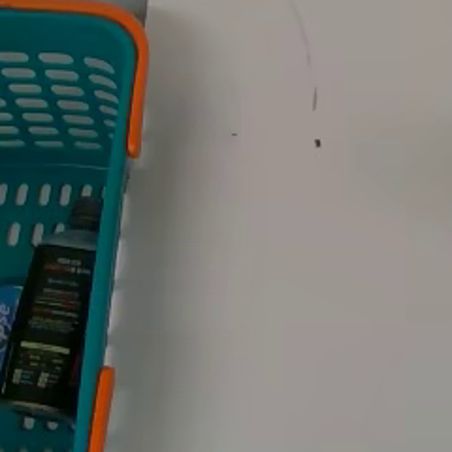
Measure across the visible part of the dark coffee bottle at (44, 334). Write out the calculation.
Physical span ≈ 13.0 cm
Opposite edges: (35, 411), (58, 232)
Span in the image = √((58 − 35)² + (411 − 232)²) = 180 px
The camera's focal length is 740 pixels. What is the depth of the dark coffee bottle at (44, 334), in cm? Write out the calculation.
Depth = focal length × physical span ÷ span in the image = 740 × 13.0 ÷ 180 = 53.4 cm
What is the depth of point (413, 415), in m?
0.424
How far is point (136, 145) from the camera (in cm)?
43.3
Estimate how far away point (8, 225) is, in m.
0.625
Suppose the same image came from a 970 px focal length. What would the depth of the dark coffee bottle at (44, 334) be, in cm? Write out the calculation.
Depth = focal length × physical span ÷ span in the image = 970 × 13.0 ÷ 180 = 70.1 cm
